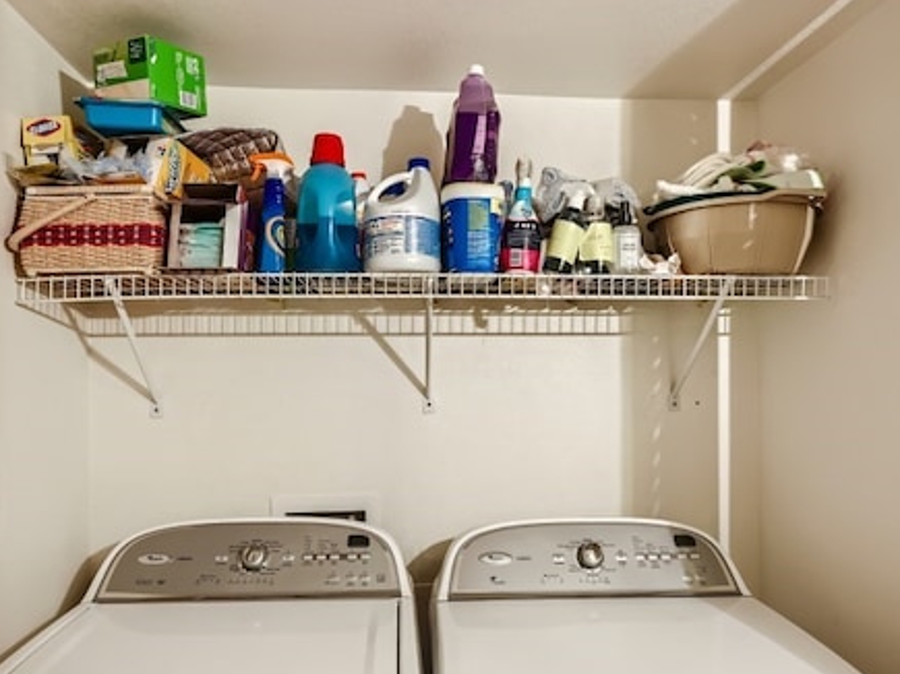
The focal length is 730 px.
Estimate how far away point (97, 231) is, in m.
1.493
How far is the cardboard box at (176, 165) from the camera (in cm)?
151.8
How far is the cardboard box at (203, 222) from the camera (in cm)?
152.4
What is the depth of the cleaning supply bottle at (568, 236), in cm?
161.0
